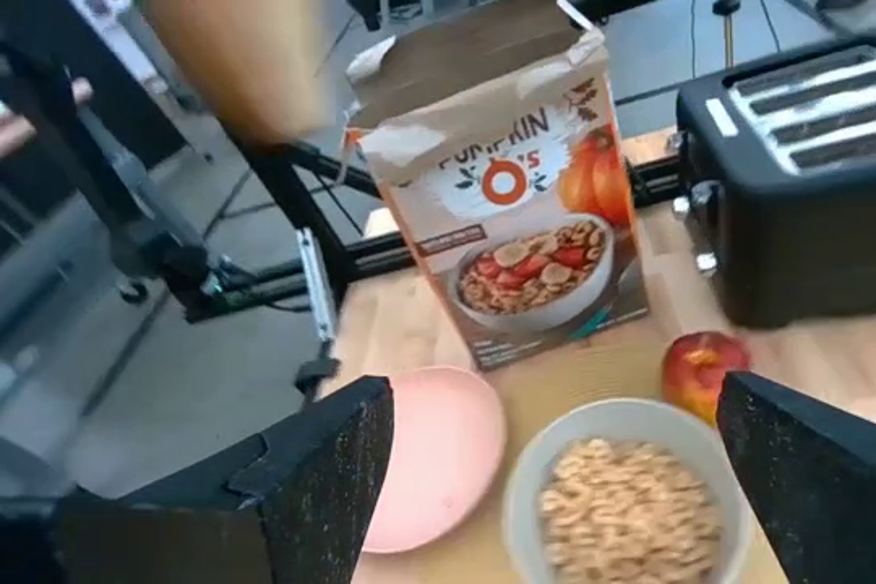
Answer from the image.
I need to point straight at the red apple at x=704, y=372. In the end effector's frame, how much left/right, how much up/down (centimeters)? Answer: Move the gripper 13.8 centimeters right and 14.3 centimeters down.
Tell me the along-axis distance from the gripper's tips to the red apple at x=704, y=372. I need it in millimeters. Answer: 266 millimeters along the approach axis.
